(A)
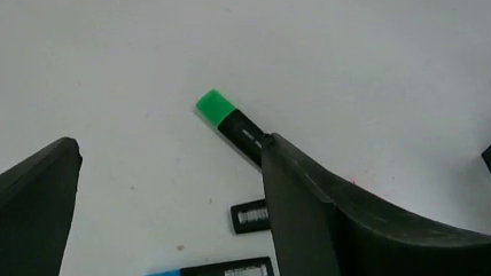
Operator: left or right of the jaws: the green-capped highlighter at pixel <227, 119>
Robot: Right.
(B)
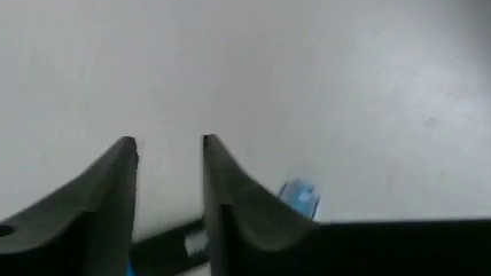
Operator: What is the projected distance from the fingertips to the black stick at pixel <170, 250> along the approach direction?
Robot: Roughly 1.1 cm.
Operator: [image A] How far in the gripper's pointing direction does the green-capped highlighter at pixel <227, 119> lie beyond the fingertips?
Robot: Roughly 16.1 cm.
